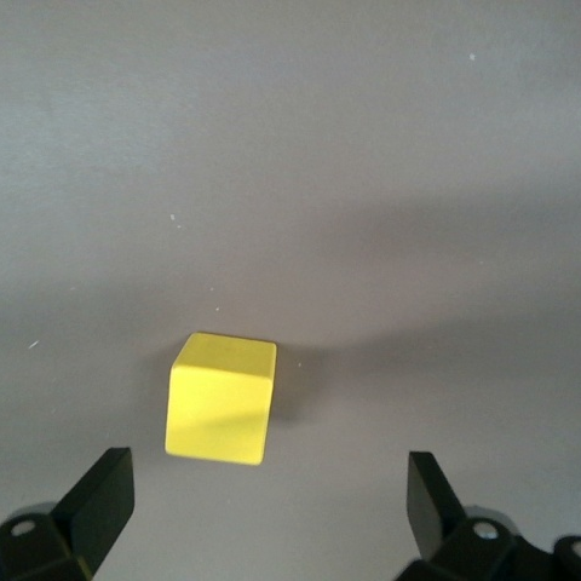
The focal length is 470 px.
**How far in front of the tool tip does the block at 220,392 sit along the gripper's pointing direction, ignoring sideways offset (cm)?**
About 6.8 centimeters.

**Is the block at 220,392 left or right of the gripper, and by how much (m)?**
0.030 meters to the left.

